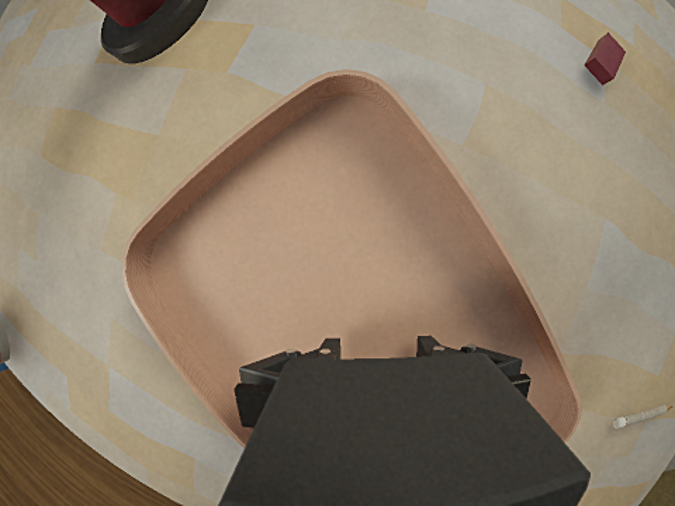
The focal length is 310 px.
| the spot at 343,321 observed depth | 0.157 m |
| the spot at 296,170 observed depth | 0.154 m |
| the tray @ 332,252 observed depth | 0.155 m |
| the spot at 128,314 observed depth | 0.171 m |
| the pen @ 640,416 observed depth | 0.142 m |
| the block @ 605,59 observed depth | 0.122 m |
